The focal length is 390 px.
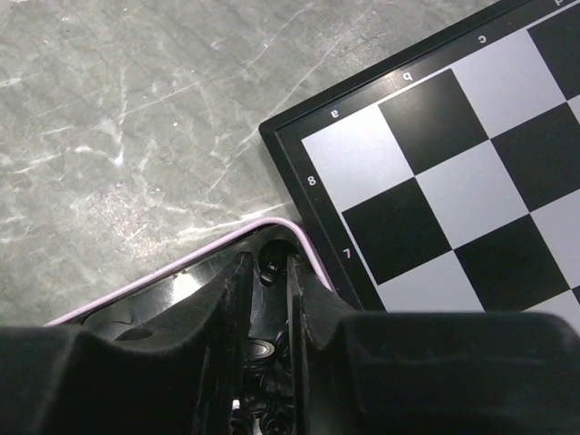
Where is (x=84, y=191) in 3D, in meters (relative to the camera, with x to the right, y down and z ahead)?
(-0.096, -0.012, 0.180)

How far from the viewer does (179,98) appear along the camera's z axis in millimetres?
178

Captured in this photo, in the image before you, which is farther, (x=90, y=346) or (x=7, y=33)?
(x=7, y=33)

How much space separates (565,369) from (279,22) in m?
0.18

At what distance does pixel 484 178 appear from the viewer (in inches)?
5.91

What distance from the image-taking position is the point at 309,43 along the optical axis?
0.17 metres

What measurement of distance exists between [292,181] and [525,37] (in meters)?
0.10

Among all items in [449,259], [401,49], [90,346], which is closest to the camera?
[90,346]

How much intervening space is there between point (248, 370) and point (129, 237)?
0.08 metres

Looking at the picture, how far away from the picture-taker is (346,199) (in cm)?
15.4

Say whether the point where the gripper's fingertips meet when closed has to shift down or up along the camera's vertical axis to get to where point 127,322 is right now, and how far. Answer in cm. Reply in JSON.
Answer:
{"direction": "down", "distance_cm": 2.8}

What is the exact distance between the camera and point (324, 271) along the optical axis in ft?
0.51

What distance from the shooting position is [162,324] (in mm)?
80

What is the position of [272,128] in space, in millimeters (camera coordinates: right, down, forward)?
(-7, -36, 158)

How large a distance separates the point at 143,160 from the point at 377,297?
119 mm

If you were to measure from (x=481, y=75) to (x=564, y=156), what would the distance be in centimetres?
4.3

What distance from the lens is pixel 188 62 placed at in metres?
0.18

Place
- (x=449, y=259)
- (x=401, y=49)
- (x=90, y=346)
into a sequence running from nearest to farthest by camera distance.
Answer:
(x=90, y=346) < (x=449, y=259) < (x=401, y=49)

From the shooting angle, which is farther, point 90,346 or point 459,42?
point 459,42

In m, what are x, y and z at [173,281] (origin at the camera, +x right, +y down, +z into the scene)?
(-0.051, 0.028, 0.171)

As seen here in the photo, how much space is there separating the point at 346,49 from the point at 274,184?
6.8cm

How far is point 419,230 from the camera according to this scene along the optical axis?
15.1cm

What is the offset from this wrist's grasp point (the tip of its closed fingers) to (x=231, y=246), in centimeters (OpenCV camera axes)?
(-1.7, -0.6, 2.0)

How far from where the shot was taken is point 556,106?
0.15 m

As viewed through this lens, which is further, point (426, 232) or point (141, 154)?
point (141, 154)

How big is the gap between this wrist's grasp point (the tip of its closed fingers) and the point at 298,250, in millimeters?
19

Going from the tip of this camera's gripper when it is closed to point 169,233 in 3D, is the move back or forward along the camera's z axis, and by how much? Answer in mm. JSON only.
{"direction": "forward", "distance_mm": 27}
